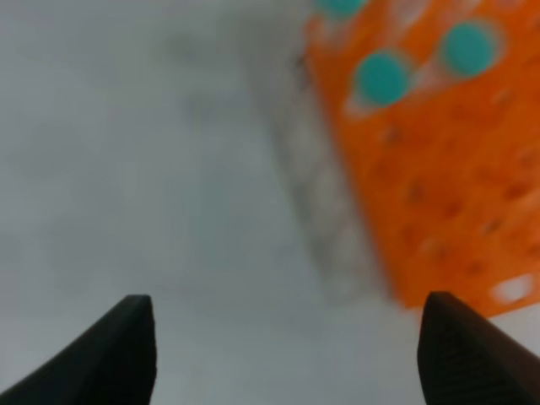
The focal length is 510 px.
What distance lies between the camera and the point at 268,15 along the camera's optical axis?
13.63 inches

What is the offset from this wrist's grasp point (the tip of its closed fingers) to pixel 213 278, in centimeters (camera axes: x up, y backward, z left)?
(-1.6, -19.6, 4.1)

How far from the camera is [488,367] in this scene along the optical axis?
0.297 ft

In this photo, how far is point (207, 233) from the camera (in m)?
0.32

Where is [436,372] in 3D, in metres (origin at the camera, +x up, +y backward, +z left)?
(-0.037, -0.113, -0.036)

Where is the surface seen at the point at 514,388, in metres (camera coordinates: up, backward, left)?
(-0.029, -0.082, -0.038)

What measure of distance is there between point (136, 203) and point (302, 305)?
0.403 feet

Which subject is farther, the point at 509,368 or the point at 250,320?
the point at 250,320

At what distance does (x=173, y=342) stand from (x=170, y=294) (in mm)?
29

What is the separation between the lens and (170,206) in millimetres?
326

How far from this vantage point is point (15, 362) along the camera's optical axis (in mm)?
309

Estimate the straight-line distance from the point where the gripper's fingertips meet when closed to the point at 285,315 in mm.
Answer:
199

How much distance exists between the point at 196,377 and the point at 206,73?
194mm

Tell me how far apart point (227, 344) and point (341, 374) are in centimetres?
7.2

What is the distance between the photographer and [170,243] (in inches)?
12.67

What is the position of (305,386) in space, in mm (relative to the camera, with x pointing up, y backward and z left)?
(-110, -313, -19)

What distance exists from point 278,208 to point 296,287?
51 mm

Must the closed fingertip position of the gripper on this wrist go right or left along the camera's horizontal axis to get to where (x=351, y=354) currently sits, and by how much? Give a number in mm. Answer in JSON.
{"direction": "right", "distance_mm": 44}

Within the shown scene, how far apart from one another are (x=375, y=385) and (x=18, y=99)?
0.29 meters

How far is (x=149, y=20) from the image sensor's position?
1.139ft

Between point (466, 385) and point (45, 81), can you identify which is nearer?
point (466, 385)

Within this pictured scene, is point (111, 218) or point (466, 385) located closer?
point (466, 385)

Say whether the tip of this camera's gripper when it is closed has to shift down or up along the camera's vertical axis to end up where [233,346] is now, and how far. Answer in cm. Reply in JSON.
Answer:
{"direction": "down", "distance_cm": 5.6}

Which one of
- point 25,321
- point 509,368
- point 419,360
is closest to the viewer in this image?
point 509,368

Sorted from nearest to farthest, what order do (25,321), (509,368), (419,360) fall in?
(509,368)
(419,360)
(25,321)

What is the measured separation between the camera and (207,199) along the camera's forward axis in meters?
0.33

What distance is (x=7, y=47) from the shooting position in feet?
1.13
